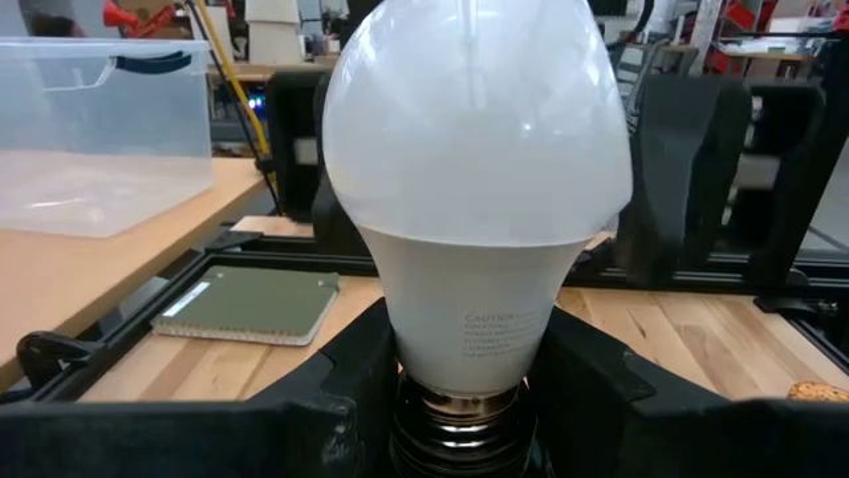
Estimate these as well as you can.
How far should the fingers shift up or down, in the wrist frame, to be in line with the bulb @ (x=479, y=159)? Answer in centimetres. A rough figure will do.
up 5
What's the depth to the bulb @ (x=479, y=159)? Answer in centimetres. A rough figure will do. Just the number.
6
